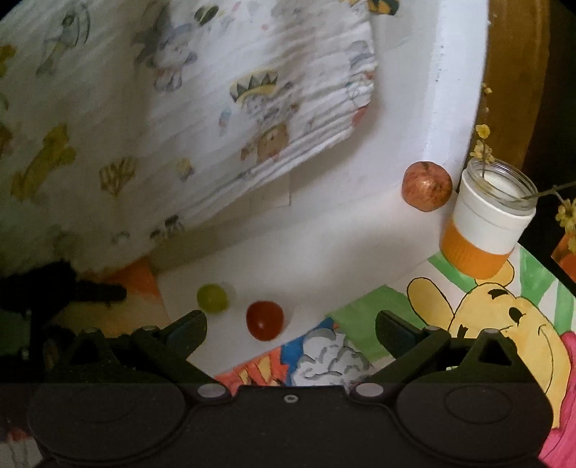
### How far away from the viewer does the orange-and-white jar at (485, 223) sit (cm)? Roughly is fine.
Estimated at 19 cm.

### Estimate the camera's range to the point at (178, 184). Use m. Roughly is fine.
Maybe 0.20 m.

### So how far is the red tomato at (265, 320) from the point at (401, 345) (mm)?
Close to 118 mm.

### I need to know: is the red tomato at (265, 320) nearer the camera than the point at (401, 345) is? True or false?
false

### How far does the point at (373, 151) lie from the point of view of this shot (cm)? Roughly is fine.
Its depth is about 30 cm.

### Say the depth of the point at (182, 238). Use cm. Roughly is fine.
Somewhere near 26 cm.

